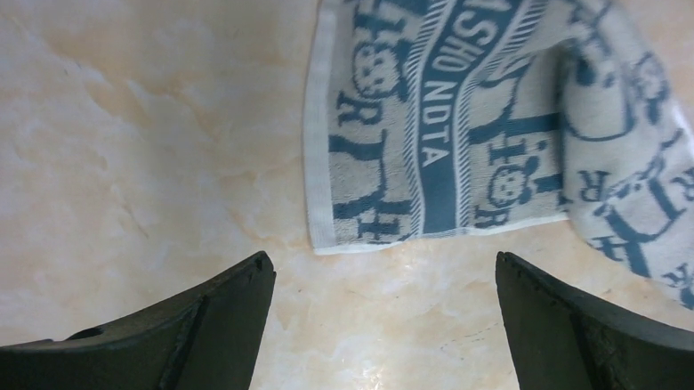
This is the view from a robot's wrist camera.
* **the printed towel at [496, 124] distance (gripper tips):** 0.126 metres
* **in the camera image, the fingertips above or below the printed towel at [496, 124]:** below
